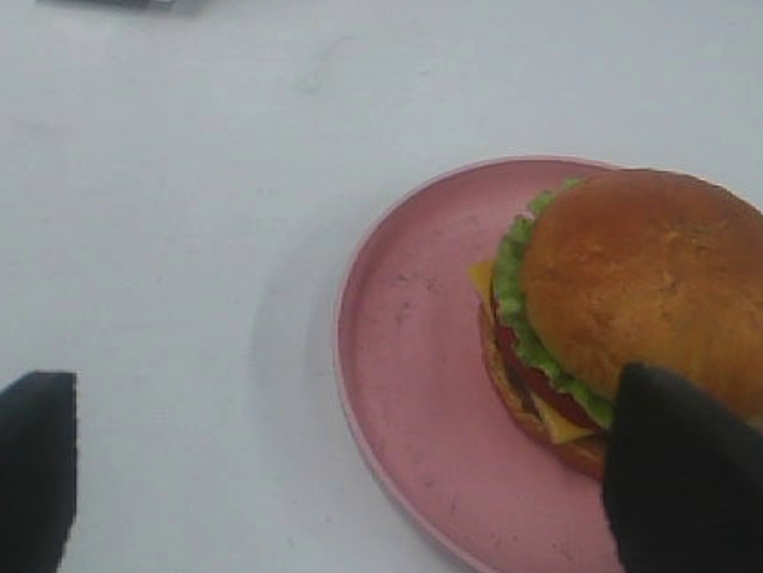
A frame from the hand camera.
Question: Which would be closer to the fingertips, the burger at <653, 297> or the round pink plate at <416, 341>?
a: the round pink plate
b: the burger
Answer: b

